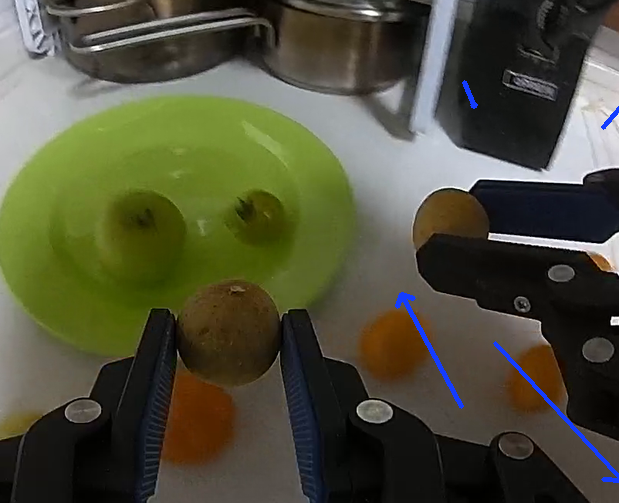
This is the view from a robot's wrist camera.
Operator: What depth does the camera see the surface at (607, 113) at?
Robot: 44.8 centimeters
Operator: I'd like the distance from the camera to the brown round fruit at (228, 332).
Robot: 11.1 centimeters
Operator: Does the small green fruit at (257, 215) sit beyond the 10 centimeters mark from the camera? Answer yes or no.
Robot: yes
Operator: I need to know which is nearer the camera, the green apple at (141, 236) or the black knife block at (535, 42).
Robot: the green apple
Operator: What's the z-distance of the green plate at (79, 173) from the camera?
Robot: 29.6 centimeters
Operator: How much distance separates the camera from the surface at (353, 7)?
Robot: 33.0 centimeters
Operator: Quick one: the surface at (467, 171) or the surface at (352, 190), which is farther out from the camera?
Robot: the surface at (467, 171)
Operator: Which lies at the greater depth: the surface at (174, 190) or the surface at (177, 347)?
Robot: the surface at (174, 190)
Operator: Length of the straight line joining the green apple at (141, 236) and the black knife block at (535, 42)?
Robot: 29.6 centimeters
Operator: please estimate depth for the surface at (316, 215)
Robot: 28.3 centimeters
